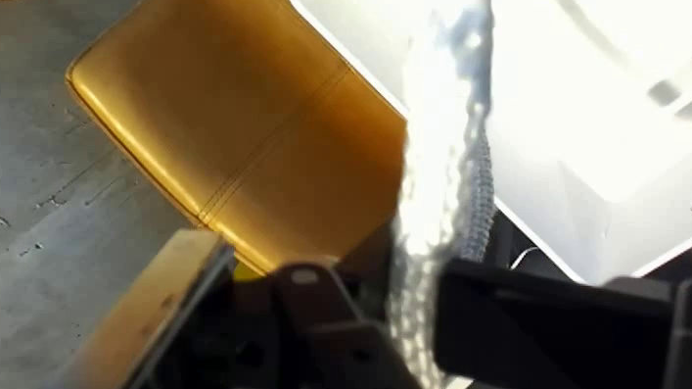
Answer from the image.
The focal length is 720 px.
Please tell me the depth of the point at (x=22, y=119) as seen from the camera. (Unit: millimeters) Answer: That's 679 mm.
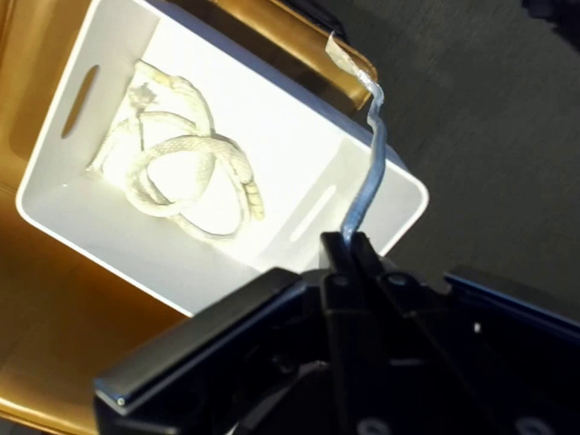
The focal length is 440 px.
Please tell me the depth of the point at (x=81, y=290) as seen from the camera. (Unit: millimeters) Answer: That's 616 mm.
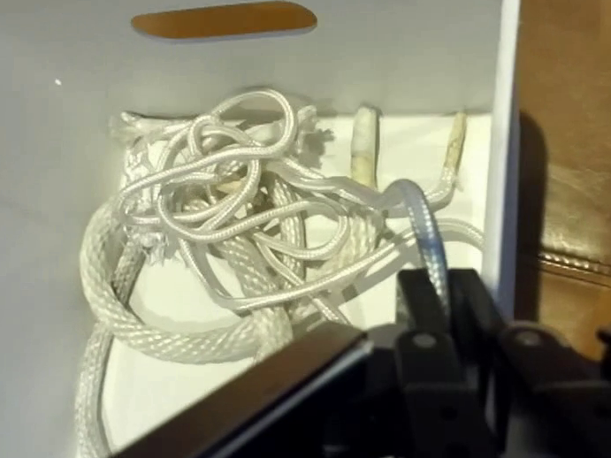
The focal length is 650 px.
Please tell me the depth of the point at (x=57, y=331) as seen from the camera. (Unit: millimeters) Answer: That's 379 mm.
